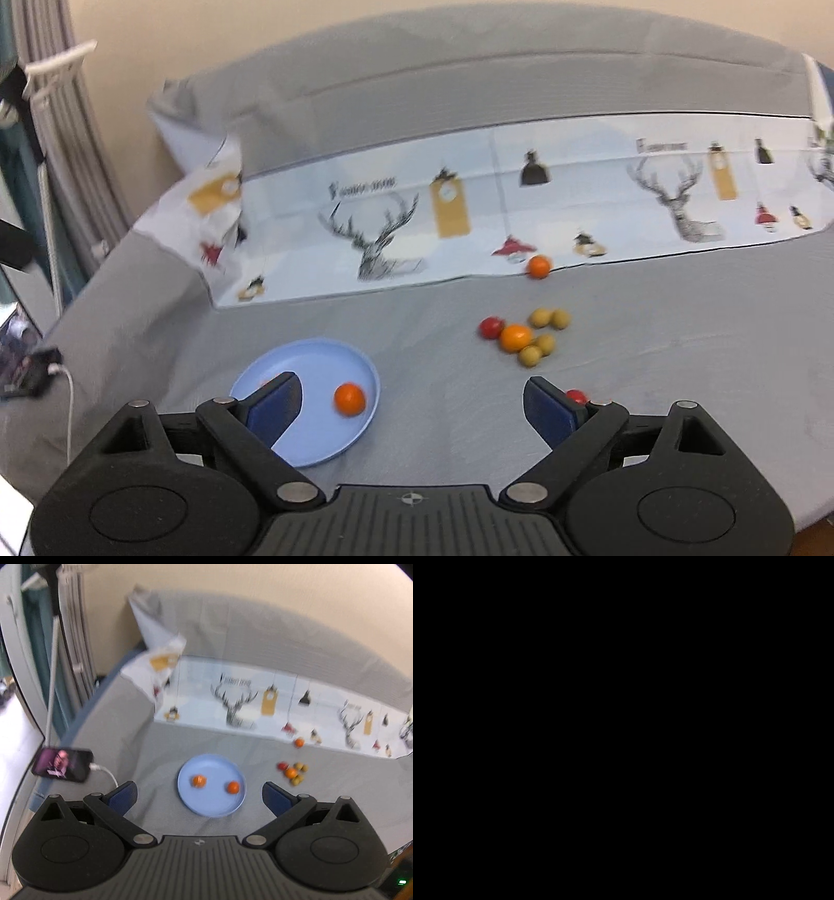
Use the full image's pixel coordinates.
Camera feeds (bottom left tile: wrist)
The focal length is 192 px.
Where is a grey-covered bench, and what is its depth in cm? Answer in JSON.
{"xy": [145, 745], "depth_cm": 59.3}
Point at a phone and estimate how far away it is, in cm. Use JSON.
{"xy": [63, 764], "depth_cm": 32.7}
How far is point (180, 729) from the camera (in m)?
0.676
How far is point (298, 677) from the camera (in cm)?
68.9
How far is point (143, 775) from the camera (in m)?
0.523
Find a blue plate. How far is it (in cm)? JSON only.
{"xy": [214, 807], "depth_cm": 49.9}
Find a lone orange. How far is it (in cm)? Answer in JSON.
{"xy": [299, 742], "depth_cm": 67.5}
